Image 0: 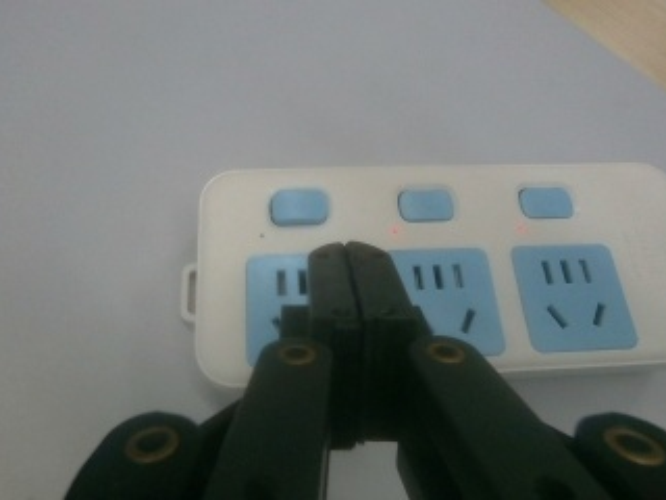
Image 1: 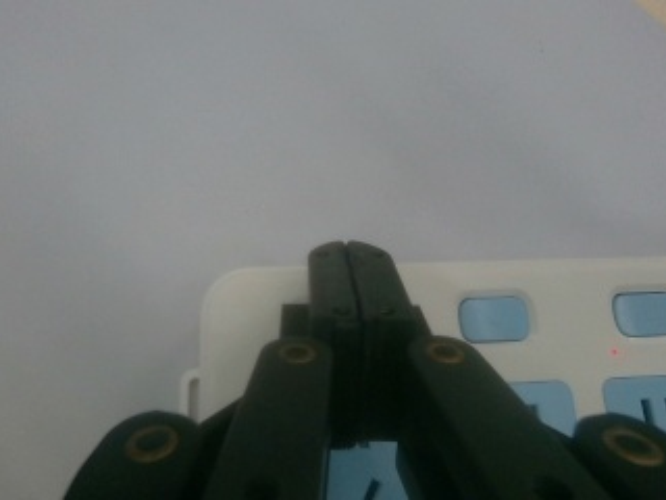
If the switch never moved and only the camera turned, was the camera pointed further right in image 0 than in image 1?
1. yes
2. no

1. yes

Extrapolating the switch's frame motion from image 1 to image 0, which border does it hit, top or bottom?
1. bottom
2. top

2. top

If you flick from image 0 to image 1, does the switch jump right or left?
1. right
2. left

1. right

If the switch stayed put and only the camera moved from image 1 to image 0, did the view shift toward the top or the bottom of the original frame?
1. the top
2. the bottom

2. the bottom

